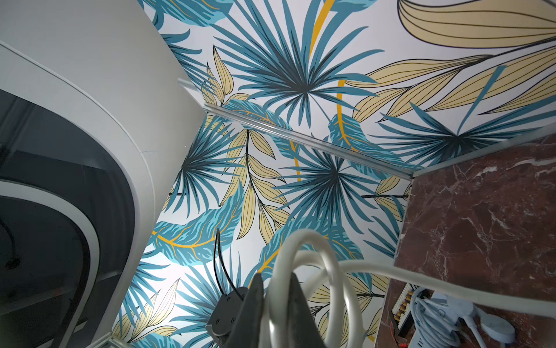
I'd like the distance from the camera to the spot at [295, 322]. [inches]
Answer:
It's 2.6in away.
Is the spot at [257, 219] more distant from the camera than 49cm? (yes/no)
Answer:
Yes
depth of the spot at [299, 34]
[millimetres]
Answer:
The camera is 413mm from the spot at [299, 34].
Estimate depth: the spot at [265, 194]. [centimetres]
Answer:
The spot at [265, 194] sits about 85.2cm away.
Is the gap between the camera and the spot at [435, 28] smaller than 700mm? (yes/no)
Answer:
Yes
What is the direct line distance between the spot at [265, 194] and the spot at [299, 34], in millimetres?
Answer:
roughly 577mm
